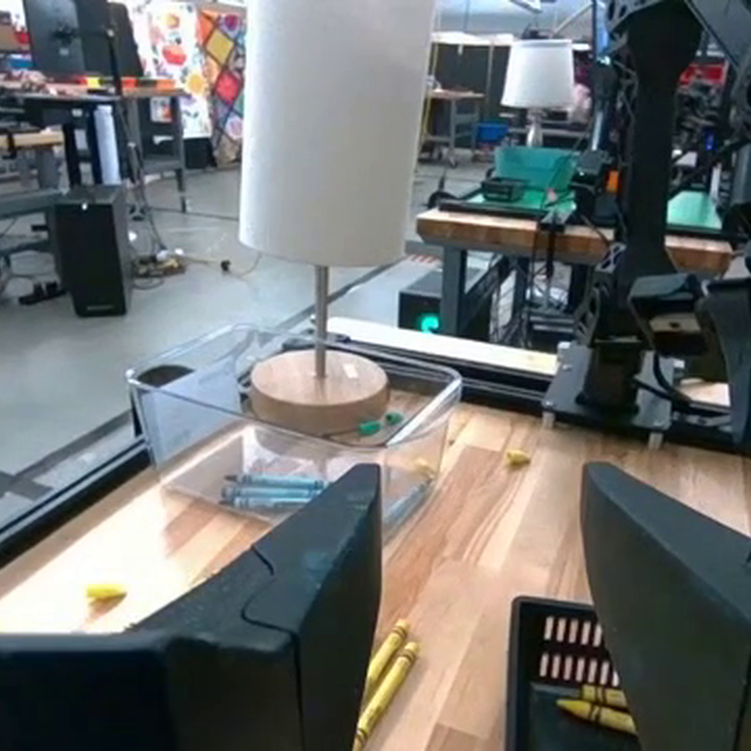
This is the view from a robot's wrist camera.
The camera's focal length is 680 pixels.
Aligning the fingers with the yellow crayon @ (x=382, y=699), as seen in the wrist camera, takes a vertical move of 242 mm down.
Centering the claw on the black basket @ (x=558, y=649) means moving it 66 mm right and 226 mm down.
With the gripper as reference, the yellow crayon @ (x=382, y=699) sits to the left.
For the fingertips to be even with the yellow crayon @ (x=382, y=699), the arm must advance 199 mm.
